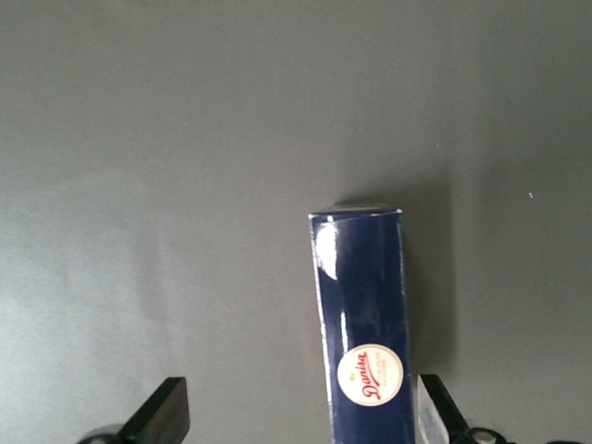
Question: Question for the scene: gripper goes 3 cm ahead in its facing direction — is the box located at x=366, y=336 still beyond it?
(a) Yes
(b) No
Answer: (b) No

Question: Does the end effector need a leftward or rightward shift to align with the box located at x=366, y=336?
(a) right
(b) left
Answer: (a) right

